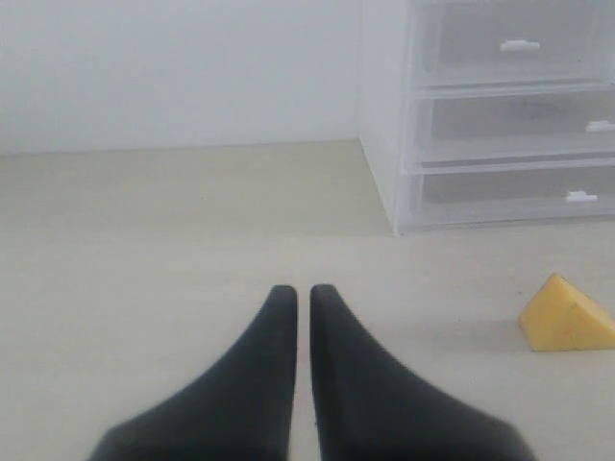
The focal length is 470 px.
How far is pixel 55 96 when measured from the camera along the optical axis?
2.105 feet

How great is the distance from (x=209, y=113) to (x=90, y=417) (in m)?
0.440

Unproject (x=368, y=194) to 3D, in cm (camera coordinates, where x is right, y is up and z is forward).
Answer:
(7.4, 1.7, 55.5)

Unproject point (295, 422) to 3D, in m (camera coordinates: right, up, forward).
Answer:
(-0.007, -0.137, 0.306)

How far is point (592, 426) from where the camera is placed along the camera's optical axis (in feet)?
0.966

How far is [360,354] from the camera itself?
8.1cm

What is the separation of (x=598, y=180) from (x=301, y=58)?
372mm

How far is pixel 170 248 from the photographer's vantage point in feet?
1.561

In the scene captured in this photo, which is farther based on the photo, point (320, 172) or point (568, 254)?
point (320, 172)

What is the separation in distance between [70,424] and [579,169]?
0.469m

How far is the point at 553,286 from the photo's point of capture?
342mm

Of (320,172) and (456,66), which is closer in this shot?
(456,66)

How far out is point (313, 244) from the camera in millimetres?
472

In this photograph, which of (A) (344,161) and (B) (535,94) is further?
(A) (344,161)

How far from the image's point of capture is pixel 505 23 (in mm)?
380

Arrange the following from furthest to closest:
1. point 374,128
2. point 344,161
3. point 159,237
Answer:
point 344,161 > point 374,128 > point 159,237

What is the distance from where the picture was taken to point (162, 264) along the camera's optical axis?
0.453 meters

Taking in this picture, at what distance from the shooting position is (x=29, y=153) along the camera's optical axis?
27.01 inches

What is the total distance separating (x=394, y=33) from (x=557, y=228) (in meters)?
0.254

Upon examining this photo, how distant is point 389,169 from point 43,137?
1.630 feet

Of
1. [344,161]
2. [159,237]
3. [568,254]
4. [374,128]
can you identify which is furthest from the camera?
[344,161]

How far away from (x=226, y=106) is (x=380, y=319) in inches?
15.65

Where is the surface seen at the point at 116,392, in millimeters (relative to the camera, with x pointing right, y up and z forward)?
(-130, -126, 329)
